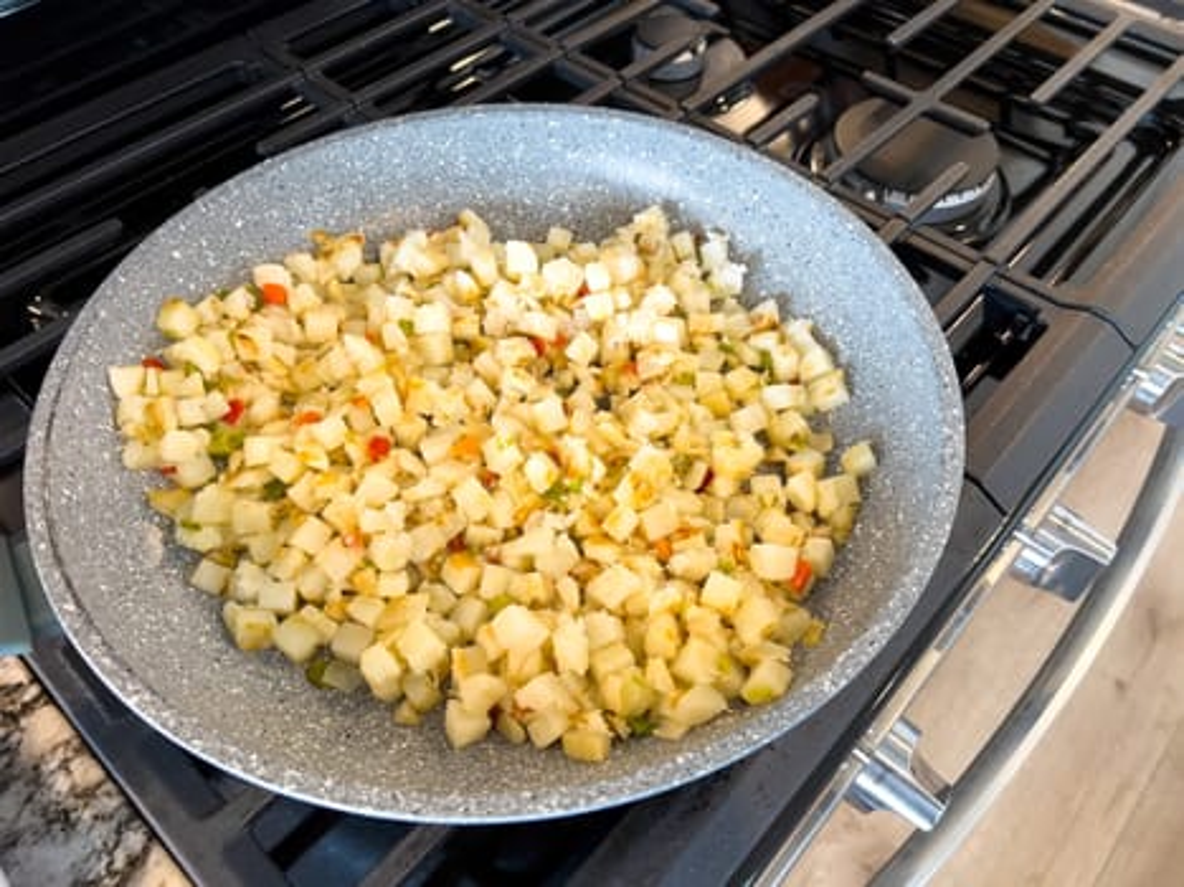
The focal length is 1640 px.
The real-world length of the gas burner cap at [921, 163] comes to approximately 3.2 inches.
